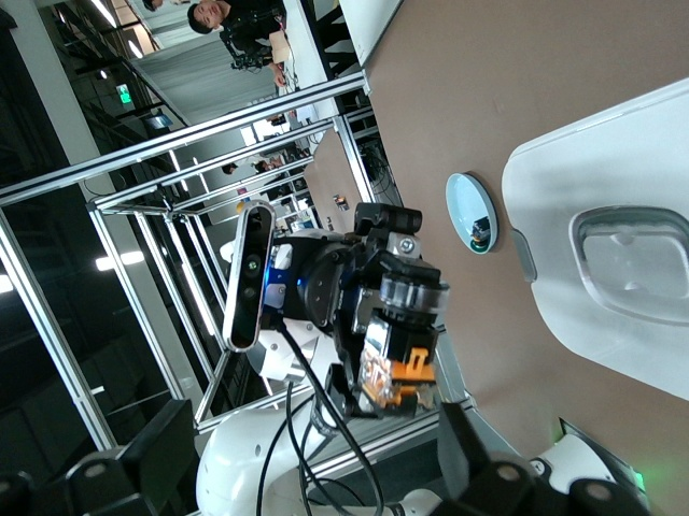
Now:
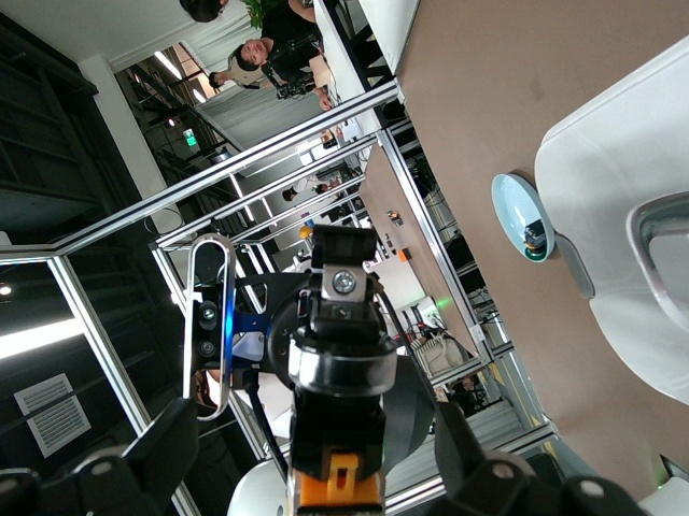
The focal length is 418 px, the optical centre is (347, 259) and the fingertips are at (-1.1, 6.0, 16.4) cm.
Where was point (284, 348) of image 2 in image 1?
[318, 295]
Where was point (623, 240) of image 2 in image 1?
[565, 237]
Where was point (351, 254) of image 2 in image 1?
[406, 227]
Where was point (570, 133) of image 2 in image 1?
[537, 152]
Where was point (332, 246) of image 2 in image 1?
[393, 220]
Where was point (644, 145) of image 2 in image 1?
[589, 170]
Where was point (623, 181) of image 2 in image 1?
[571, 193]
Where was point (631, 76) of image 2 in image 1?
[593, 117]
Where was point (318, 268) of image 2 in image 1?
[366, 235]
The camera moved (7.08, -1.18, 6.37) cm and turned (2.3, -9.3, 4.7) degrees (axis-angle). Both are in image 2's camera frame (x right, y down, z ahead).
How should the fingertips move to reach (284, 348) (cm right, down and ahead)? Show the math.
Same point in image 1: (318, 295)
Lens distortion: small
With the camera's turn undone = (318, 295) rotated by (-2.3, 9.3, -4.7) degrees = (390, 312)
Shift in x = 390 - 284 = 106 px
Pixels from centre = 390 - 347 = 43 px
Depth = (focal length * move right - pixels from centre * move ahead) / shift = (418 * 7.08 - 43 * 6.37) / 106 = (2959.44 - 273.91) / 106 = 2685.53 / 106 = 25.3 cm
Right of the camera = (x - centre x) * depth / focal length = (284 - 347) * 25.3 / 418 = -3.8 cm
Down from the camera = (y - centre y) * depth / focal length = (348 - 259) * 25.3 / 418 = 5.4 cm
Offset = (right, down, depth) - fingertips = (-3.8, 5.4, 25.3) - (-1.1, 6.0, 16.4) = (-2.7, -0.6, 8.9) cm
Between the fingers? no
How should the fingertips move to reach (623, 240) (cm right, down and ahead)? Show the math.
Same point in image 1: (565, 237)
Lens distortion: small
With the camera's turn undone = (565, 237) rotated by (-2.3, 9.3, -4.7) degrees = (657, 230)
Shift in x = 657 - 623 = 34 px
Pixels from centre = 657 - 347 = 310 px
Depth = (focal length * move right - pixels from centre * move ahead) / shift = (418 * 7.08 - 310 * 6.37) / 34 = (2959.44 - 1974.7) / 34 = 984.74 / 34 = 29.0 cm
Right of the camera ≈ 19.4 cm
Down from the camera ≈ -1.4 cm
Offset = (right, down, depth) - fingertips = (19.4, -1.4, 29.0) - (-1.1, 6.0, 16.4) = (20.5, -7.4, 12.6) cm
Between the fingers? no
